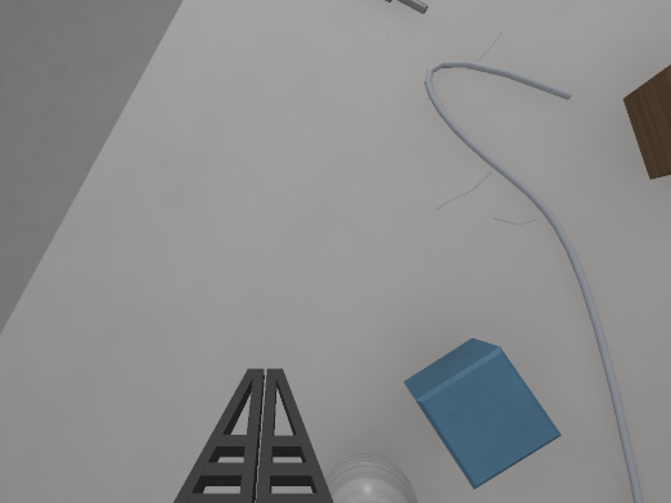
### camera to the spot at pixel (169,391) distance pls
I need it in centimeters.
19.0

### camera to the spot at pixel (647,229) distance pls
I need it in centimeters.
19.3

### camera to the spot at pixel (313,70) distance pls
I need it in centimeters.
20.6

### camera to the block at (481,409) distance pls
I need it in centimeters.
15.1

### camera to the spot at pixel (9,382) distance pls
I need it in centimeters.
19.2

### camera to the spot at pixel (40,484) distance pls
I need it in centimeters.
18.6

